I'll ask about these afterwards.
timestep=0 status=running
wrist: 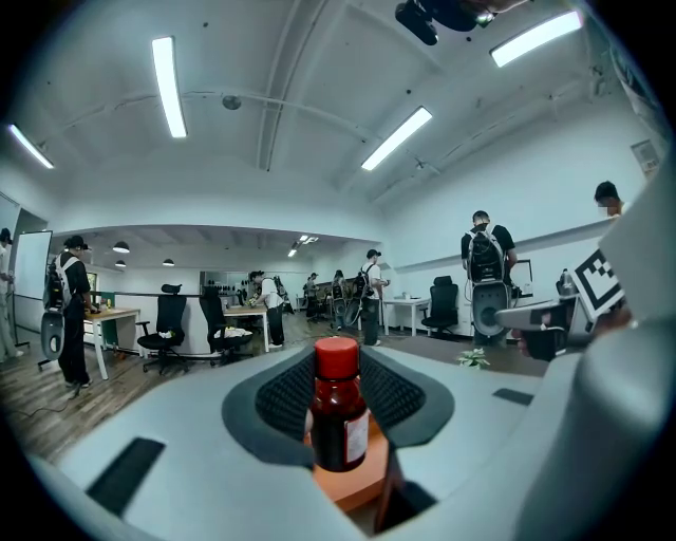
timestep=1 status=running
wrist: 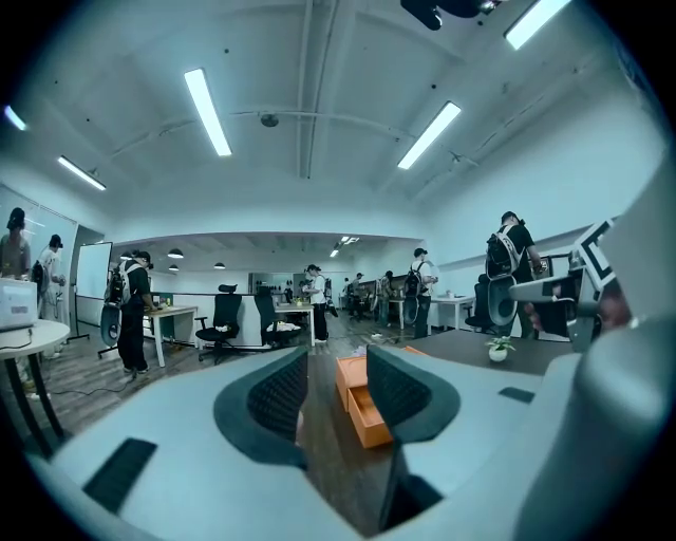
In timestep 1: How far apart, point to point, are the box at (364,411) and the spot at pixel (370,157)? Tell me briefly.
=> Around 11.3 feet, point to point.
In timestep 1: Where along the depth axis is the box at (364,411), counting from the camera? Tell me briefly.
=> Around 0.9 feet.
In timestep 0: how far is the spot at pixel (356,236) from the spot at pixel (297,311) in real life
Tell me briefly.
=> Straight line: 11.9 feet.
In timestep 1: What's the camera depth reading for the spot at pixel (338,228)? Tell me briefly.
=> 10.1 feet.
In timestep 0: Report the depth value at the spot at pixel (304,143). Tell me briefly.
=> Estimated at 7.4 feet.
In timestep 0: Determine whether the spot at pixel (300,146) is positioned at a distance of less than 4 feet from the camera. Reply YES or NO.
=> NO.
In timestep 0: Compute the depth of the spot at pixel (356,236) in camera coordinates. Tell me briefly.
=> Somewhere near 11.2 feet.
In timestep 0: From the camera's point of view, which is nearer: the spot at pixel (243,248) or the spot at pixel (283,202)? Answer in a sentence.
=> That would be the spot at pixel (283,202).
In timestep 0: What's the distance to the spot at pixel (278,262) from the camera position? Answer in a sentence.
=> I'd say 17.3 feet.
